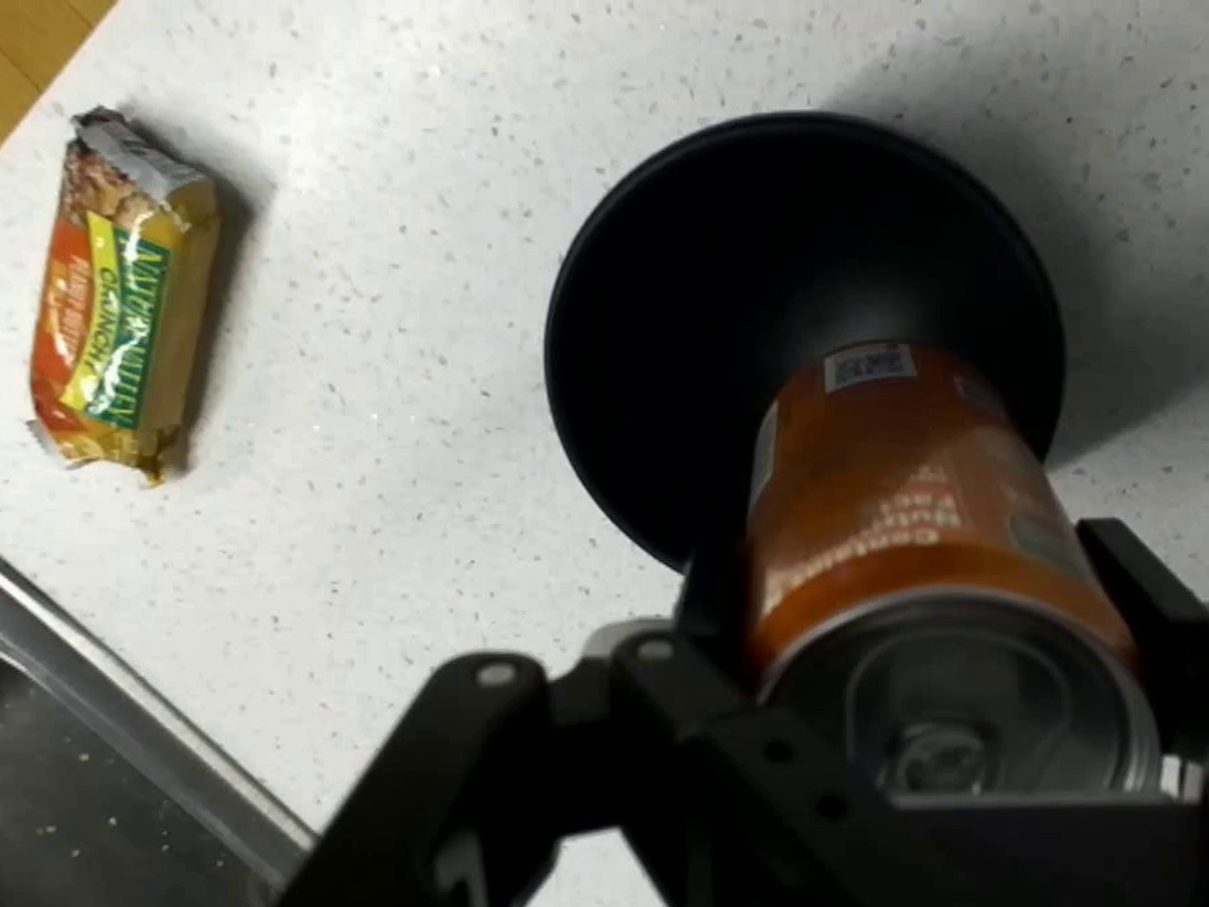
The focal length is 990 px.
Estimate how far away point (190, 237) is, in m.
0.275
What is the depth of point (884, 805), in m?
0.088
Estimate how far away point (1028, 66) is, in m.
0.245
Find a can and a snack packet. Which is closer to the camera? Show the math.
Can: pixel (941, 646), depth ≈ 12.9 cm
Snack packet: pixel (135, 217), depth ≈ 26.9 cm
Comparison: 12.9 < 26.9
Answer: can
